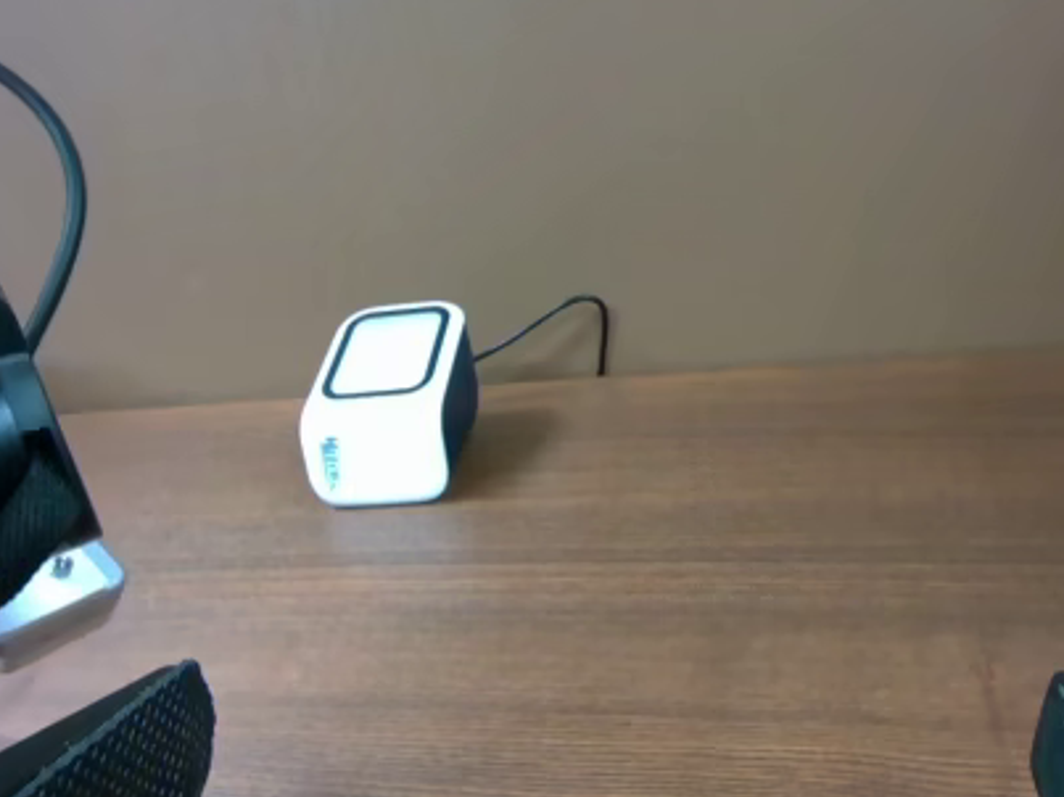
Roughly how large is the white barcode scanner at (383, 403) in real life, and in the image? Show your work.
True size ≈ 10.3 cm
Endpoints: (304, 403), (476, 403)
Size in pixels = 476 - 304 = 172 px
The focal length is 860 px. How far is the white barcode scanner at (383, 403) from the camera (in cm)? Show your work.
Distance from the camera = focal length * true size / size in pixels = 860 * 10.3 / 172 = 51.5 cm
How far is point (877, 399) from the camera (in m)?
0.554
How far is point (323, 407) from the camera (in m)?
0.509
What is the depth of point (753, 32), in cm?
53.2
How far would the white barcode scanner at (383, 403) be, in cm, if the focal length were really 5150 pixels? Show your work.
Distance from the camera = focal length * true size / size in pixels = 5150 * 10.3 / 172 = 308.4 cm
